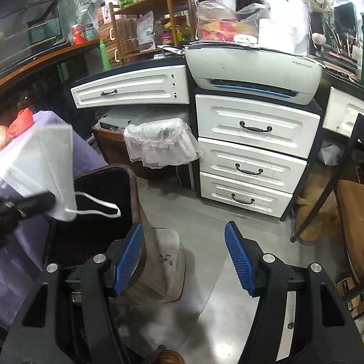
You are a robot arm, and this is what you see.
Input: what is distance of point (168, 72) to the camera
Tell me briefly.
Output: 50.2 cm or so.
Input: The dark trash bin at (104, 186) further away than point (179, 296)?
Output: no
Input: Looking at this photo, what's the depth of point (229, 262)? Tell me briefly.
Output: Close to 68.7 cm.
